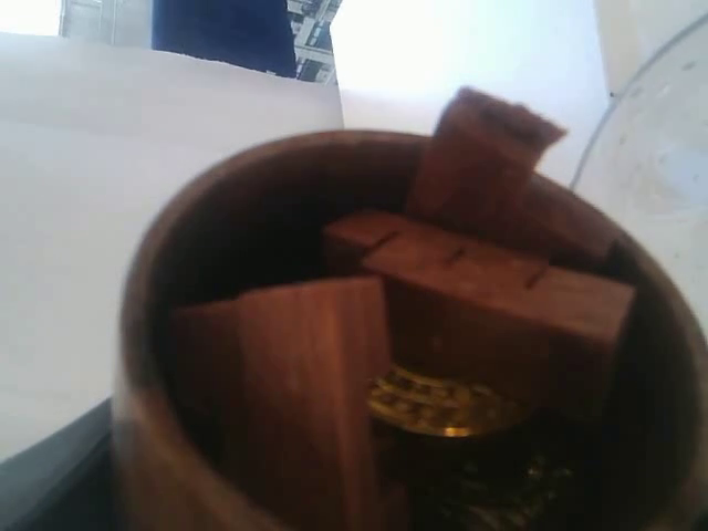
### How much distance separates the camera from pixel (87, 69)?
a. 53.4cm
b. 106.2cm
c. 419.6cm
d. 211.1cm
a

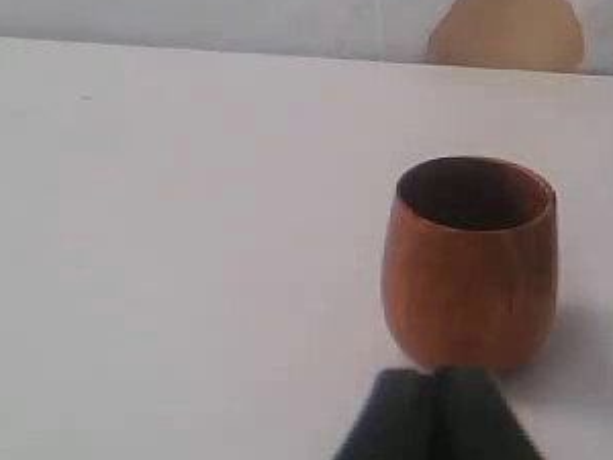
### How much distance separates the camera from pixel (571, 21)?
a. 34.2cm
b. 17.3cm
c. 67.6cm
c

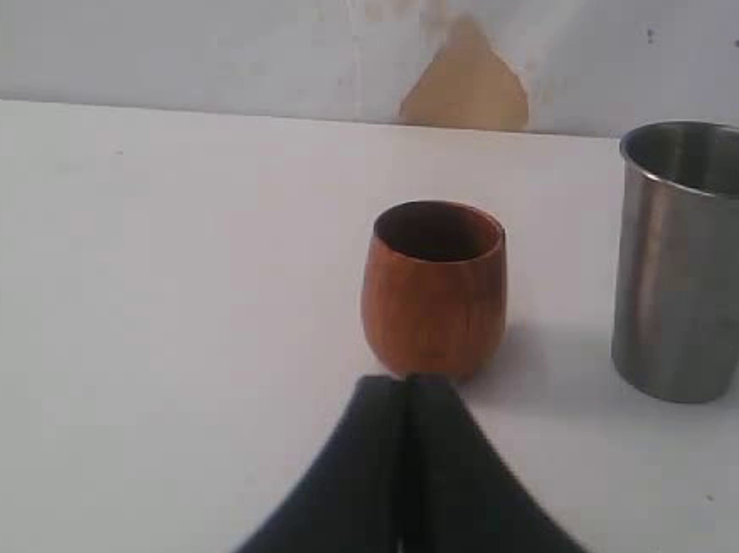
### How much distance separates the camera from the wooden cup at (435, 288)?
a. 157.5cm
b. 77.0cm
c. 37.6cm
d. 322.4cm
c

